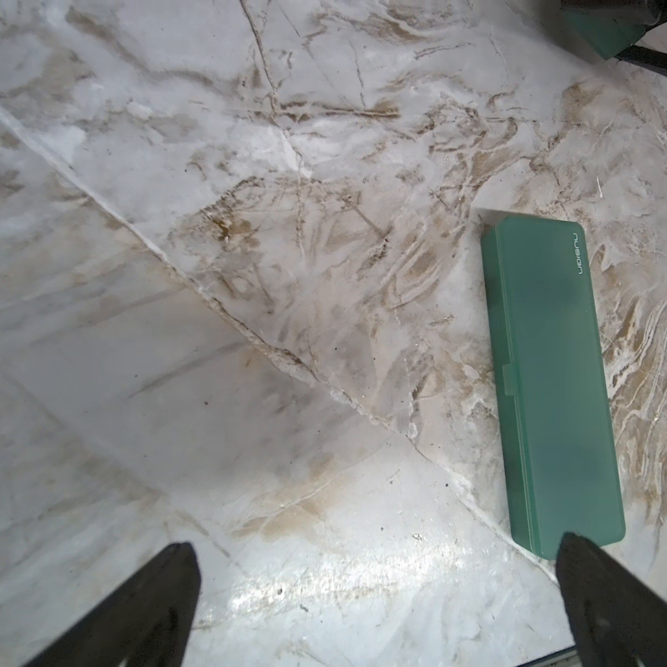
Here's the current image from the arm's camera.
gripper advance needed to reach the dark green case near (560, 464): 11 centimeters
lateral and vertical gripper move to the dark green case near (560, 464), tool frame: 11 centimeters to the right, 7 centimeters down
